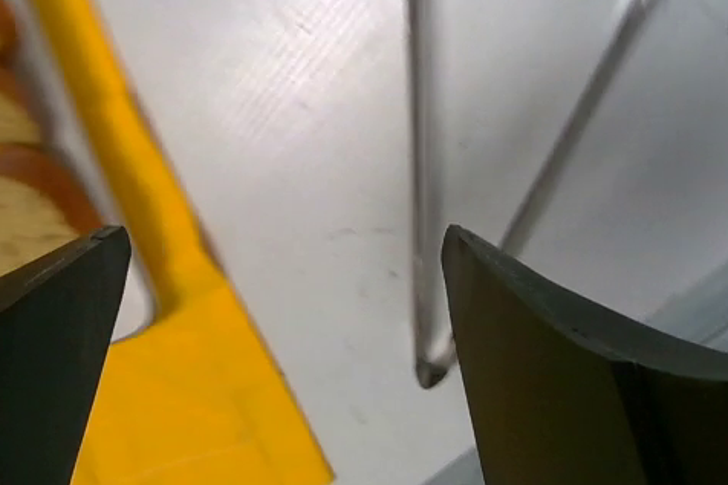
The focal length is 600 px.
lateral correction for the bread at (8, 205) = left
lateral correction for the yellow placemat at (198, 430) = left
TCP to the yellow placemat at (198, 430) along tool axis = 3.4 centimeters
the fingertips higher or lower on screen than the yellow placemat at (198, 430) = higher
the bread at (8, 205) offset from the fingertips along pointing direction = 11.1 centimeters
